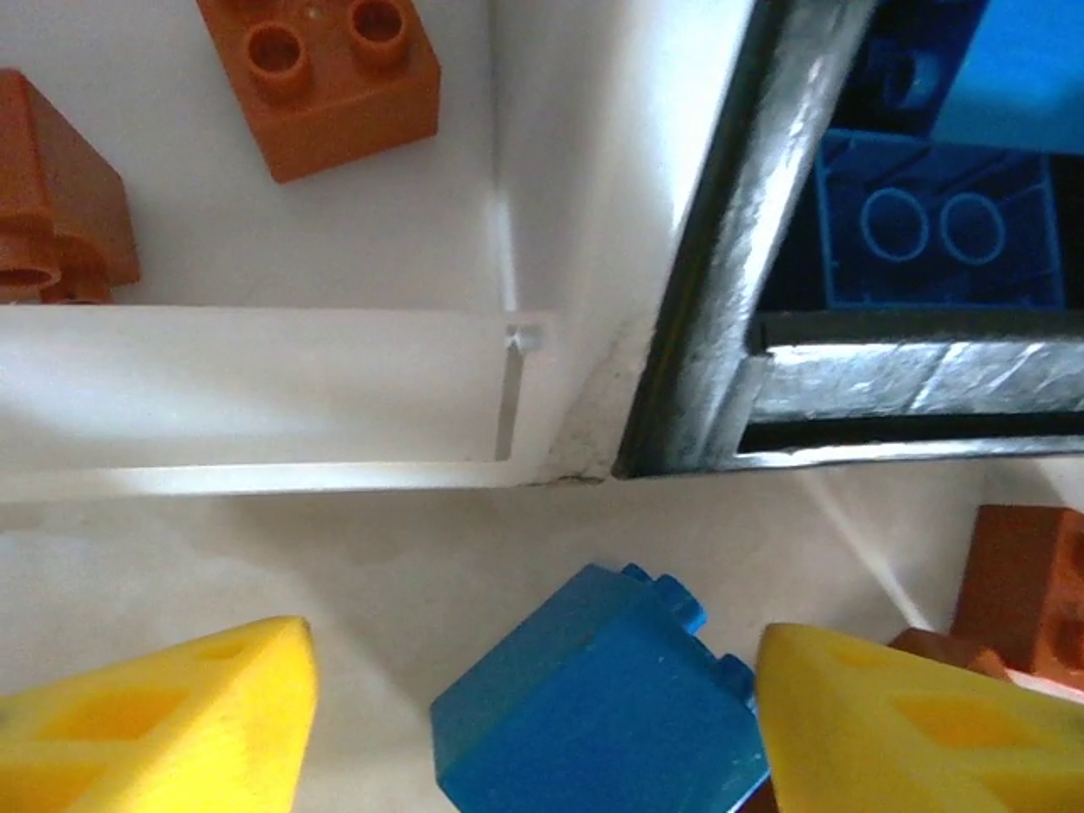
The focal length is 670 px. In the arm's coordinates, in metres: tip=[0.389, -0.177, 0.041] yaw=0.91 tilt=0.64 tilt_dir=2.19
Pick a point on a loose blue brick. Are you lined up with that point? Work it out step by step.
Loose blue brick: pixel (585, 720)
Where the gripper would land, going straight down: (536, 655)
Error right in the image ~ 0.006 m
Error up in the image ~ -0.008 m
Image right, in the arm's axes = (cos(yaw), sin(yaw)) = (cos(0.91), sin(0.91)) = (0.614, 0.790)
Image up, in the arm's axes = (-sin(yaw), cos(yaw)) = (-0.790, 0.614)
Move = error right * image right + error up * image up = 0.006 * (0.614, 0.790) + (-0.008) * (-0.790, 0.614) = (0.010, 0.000) m
Goal = tip + move = (0.389, -0.177) + (0.010, 0.000) = (0.399, -0.177) m
Length of the move = sqrt(0.010**2 + 0.000**2) = 0.010 m
Lined up (within 0.02 m)? 0.010 < 0.02, so yes
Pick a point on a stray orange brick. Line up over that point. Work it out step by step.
Stray orange brick: pixel (1034, 585)
Where the gripper would land, going straight down: (536, 655)
Error right in the image ~ 0.096 m
Error up in the image ~ 0.007 m
Image right, in the arm's axes = (cos(yaw), sin(yaw)) = (cos(0.91), sin(0.91)) = (0.614, 0.790)
Image up, in the arm's axes = (-sin(yaw), cos(yaw)) = (-0.790, 0.614)
Move = error right * image right + error up * image up = 0.096 * (0.614, 0.790) + 0.007 * (-0.790, 0.614) = (0.053, 0.080) m
Goal = tip + move = (0.389, -0.177) + (0.053, 0.080) = (0.442, -0.097) m
Length of the move = sqrt(0.053**2 + 0.080**2) = 0.096 m
Lined up already (within 0.02 m)? 0.096 >= 0.02, so no
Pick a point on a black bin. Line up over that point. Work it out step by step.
Black bin: pixel (720, 288)
Where the gripper would land, going straight down: (536, 655)
Error right in the image ~ 0.013 m
Error up in the image ~ 0.045 m
Image right, in the arm's axes = (cos(yaw), sin(yaw)) = (cos(0.91), sin(0.91)) = (0.614, 0.790)
Image up, in the arm's axes = (-sin(yaw), cos(yaw)) = (-0.790, 0.614)
Move = error right * image right + error up * image up = 0.013 * (0.614, 0.790) + 0.045 * (-0.790, 0.614) = (-0.028, 0.038) m
Goal = tip + move = (0.389, -0.177) + (-0.028, 0.038) = (0.361, -0.139) m
Length of the move = sqrt((-0.028)**2 + 0.038**2) = 0.047 m
Lined up already (within 0.02 m)? 0.047 >= 0.02, so no
